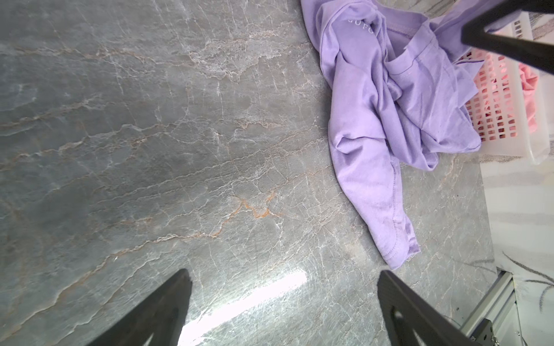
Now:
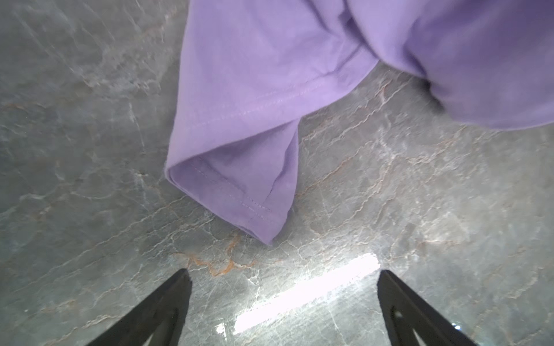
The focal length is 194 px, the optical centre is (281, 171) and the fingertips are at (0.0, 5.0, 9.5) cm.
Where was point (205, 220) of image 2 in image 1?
[255, 177]
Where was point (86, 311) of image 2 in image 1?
[159, 228]
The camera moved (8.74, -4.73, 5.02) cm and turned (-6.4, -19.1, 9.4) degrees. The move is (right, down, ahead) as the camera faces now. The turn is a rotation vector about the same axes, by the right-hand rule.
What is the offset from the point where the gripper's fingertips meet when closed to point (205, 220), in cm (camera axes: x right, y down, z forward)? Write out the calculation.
Same point in image 1: (255, 177)
Lens distortion: small
With the camera's turn undone = (255, 177) rotated by (6.4, 19.1, -9.4) degrees = (320, 154)
Disparity in x = 320 - 205 = 115 px
Pixels from centre = 320 - 281 = 39 px
Depth = (focal length * move right - pixels from centre * move ahead) / disparity = (194 * 8.74 - 39 * 5.02) / 115 = (1695.56 - 195.78) / 115 = 1499.78 / 115 = 13.0 cm
Right of the camera: about -5.1 cm
Down from the camera: about 3.1 cm
From the fingertips = (right, down, depth) - fingertips = (-5.1, 3.1, 13.0) - (0.0, 5.0, 9.5) = (-5.1, -1.9, 3.5) cm
Would closing now pinch that exact spot? no
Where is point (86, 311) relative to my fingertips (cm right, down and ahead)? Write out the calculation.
Same point in image 1: (159, 228)
Lens distortion: small
With the camera's turn undone = (159, 228) rotated by (6.4, 19.1, -9.4) degrees = (245, 211)
Disparity in x = 245 - 86 = 159 px
Pixels from centre = 245 - 281 = -36 px
Depth = (focal length * move right - pixels from centre * move ahead) / disparity = (194 * 8.74 - (-36) * 5.02) / 159 = (1695.56 - (-180.72)) / 159 = 1876.28 / 159 = 11.8 cm
Right of the camera: about -11.9 cm
Down from the camera: about 8.0 cm
From the fingertips = (right, down, depth) - fingertips = (-11.9, 8.0, 11.8) - (0.0, 5.0, 9.5) = (-11.9, 3.0, 2.3) cm
Would closing now pinch that exact spot? no
